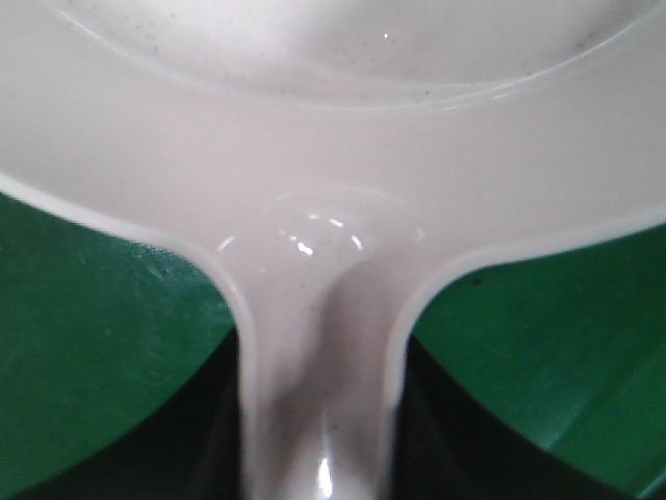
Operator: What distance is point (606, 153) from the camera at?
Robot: Around 0.110 m
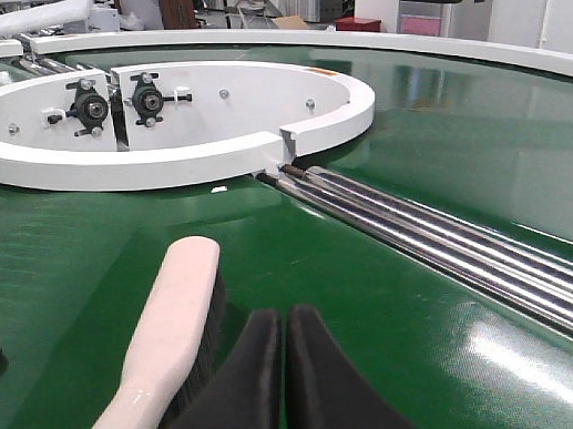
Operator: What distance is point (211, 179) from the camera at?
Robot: Around 0.614 m
